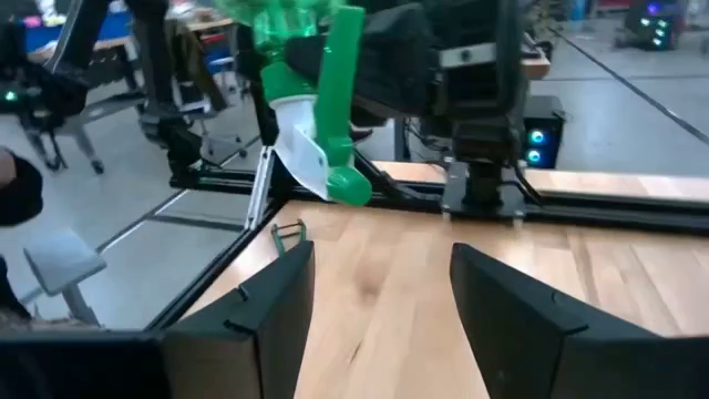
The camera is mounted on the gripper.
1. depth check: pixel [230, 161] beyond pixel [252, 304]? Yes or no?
yes
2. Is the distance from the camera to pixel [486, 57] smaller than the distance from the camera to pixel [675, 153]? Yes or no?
yes
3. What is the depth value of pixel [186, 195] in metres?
2.47 meters
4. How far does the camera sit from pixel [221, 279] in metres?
0.50 meters
